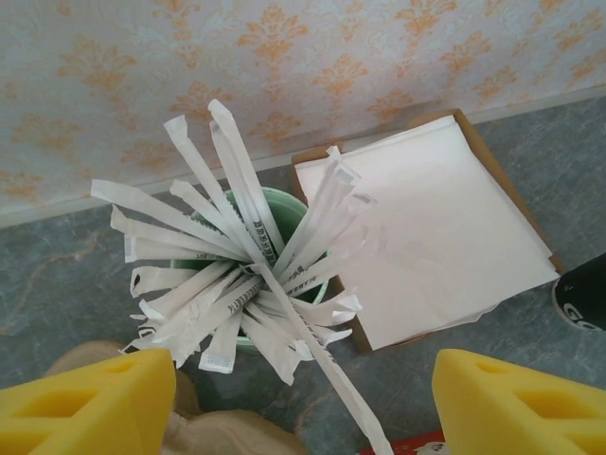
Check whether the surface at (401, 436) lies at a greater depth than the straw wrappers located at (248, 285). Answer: Yes.
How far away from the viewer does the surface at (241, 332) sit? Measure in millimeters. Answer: 233mm.
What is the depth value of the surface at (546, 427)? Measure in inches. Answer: 2.3in.
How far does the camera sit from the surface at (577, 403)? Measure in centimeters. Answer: 6.6cm.
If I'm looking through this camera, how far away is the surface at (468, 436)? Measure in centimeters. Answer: 7.7cm.
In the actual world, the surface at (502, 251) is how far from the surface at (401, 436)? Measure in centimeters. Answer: 20.3cm.
